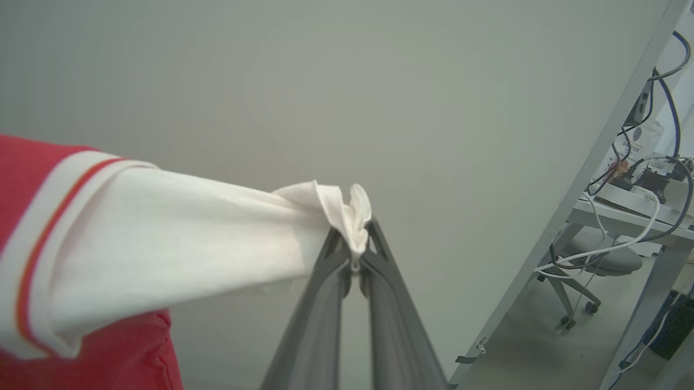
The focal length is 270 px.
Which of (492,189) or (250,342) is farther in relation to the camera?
(250,342)

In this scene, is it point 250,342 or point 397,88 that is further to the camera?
point 250,342

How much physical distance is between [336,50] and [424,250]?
1.099 feet

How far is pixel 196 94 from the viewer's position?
1.153 feet

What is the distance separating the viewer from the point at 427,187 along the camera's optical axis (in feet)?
1.350

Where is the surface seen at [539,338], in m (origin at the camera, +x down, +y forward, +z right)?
(0.736, 1.308, 0.978)

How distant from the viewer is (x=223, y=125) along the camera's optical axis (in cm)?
36.7

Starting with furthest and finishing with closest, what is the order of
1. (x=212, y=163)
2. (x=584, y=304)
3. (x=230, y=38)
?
1. (x=584, y=304)
2. (x=212, y=163)
3. (x=230, y=38)

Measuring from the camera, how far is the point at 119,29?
0.320m

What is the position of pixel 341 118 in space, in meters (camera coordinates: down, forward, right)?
(-0.104, 0.372, -0.006)

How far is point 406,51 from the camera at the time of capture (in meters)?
0.345

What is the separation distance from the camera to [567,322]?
4.842 ft

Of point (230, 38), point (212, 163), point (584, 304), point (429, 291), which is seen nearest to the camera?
point (230, 38)

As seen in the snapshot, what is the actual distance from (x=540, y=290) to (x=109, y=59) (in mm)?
2277

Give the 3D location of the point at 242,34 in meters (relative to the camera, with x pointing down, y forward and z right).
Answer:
(-0.200, 0.329, -0.130)

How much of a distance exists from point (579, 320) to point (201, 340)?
6.535 feet

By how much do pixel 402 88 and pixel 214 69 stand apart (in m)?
0.249

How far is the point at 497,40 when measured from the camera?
1.130ft

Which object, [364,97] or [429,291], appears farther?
[429,291]

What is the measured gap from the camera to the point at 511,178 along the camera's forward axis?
1.358 ft

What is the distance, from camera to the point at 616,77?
36.2cm

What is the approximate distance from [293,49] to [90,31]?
25.9 centimetres

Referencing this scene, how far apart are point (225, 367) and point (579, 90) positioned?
0.770 meters
